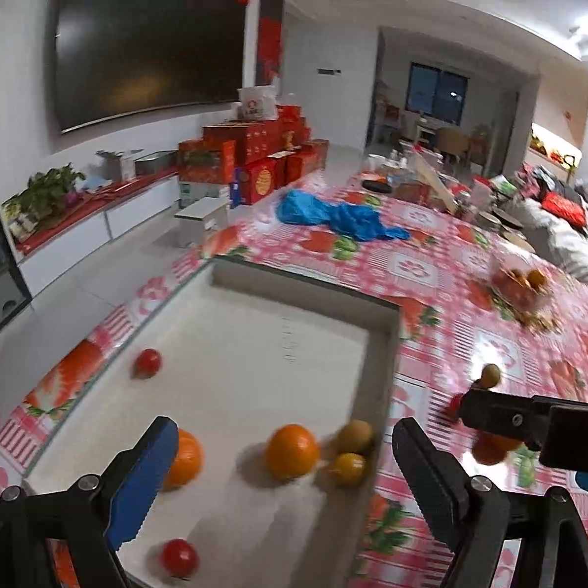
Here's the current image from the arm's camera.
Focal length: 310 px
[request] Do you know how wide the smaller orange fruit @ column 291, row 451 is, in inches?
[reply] 1.4 inches
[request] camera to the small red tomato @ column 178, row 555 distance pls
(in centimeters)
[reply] 13.3 centimeters
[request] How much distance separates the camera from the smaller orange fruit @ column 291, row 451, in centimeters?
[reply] 17.7 centimeters
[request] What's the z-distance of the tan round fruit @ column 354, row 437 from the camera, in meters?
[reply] 0.197 meters
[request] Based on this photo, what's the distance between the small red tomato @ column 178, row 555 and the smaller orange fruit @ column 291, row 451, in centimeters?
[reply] 9.5 centimeters
